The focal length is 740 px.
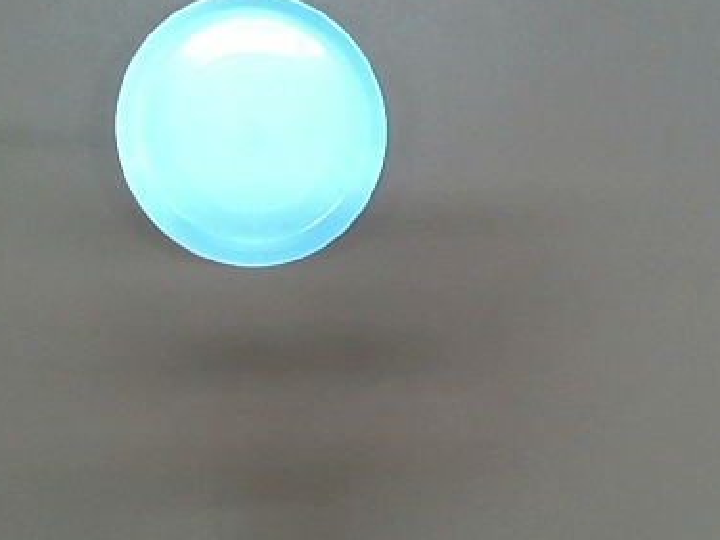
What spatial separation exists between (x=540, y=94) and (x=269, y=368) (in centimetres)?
28.3

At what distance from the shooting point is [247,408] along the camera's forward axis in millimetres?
575

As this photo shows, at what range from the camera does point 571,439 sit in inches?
24.02

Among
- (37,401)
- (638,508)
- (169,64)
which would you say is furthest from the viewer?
(638,508)

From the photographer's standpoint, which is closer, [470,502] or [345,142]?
[345,142]

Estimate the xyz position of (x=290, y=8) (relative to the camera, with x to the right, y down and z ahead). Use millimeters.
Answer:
(-47, -174, 503)

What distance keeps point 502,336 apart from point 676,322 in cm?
14.0

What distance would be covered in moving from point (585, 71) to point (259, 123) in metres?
0.233

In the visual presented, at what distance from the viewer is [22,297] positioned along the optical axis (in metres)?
0.536

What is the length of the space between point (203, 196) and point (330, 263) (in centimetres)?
10.4

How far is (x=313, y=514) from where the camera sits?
60.3 cm

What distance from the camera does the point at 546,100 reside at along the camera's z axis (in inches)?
21.37

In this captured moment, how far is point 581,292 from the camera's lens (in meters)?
0.580

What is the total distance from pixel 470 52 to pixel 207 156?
19.7 cm

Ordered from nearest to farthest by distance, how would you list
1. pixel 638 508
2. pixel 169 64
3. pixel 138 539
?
pixel 169 64 < pixel 138 539 < pixel 638 508

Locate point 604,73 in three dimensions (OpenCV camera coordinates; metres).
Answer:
(0.172, -0.138, 0.542)

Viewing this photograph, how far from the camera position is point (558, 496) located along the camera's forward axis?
622 millimetres

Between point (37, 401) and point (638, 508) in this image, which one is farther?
point (638, 508)

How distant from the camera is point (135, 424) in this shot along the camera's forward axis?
568 mm

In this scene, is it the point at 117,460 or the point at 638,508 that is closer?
the point at 117,460

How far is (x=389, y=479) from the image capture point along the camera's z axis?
1.975 feet

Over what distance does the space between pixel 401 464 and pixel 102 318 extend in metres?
0.263

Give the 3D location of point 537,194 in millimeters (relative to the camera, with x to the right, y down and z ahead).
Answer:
(130, -55, 558)
